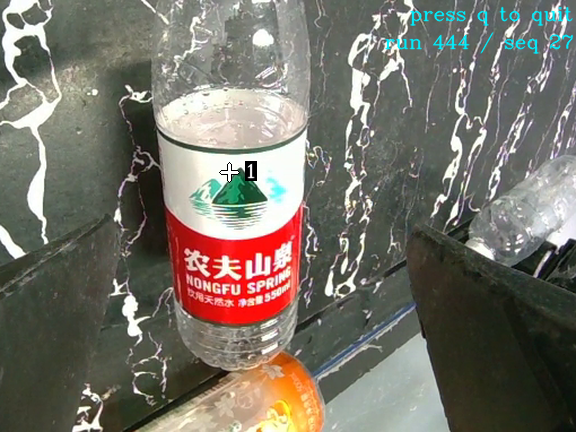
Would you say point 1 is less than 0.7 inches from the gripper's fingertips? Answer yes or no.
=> No.
